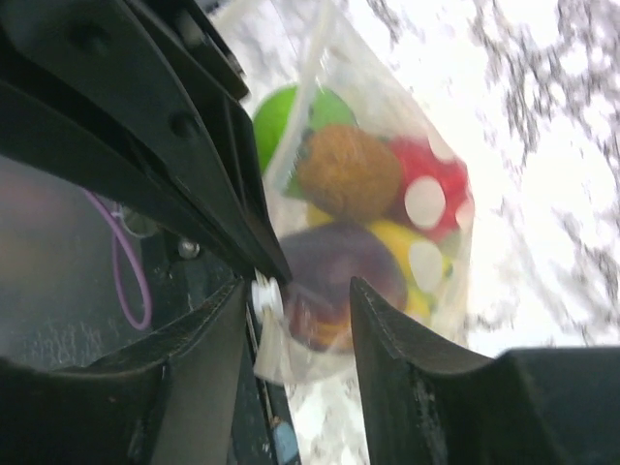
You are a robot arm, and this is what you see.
From where the picture was taken, the food located at (349, 175) is about 0.20m away.
The spot at (580, 201) and the food located at (349, 175) are 0.24m apart.
The Euclidean distance from the spot at (22, 243) to the spot at (212, 203) measures 0.62m.
